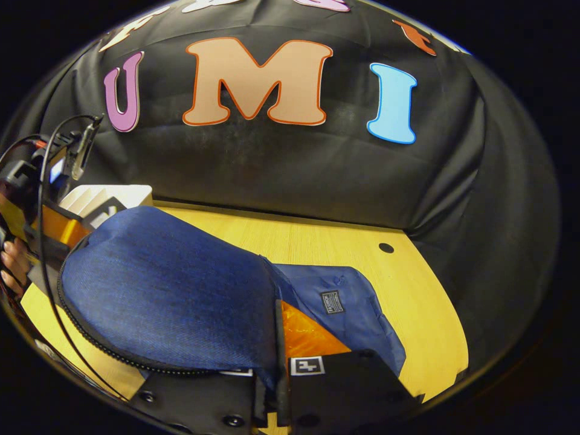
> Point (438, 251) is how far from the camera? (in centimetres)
64.4 cm
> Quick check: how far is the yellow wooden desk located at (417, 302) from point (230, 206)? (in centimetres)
58.3 cm
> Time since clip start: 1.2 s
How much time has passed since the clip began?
1.2 seconds
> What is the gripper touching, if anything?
The gripper appears to be holding a dark blue fabric item with a black zipper edge.
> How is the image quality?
It is a fairly clear, well-lit fisheye view with dark, curved edges.
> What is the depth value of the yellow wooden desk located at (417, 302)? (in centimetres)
32.5 cm
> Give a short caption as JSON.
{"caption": "A gripper's view of a blue fabric item over a wooden desk, with colorful letters on a black backdrop"}
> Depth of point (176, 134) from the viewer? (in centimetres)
40.8 cm
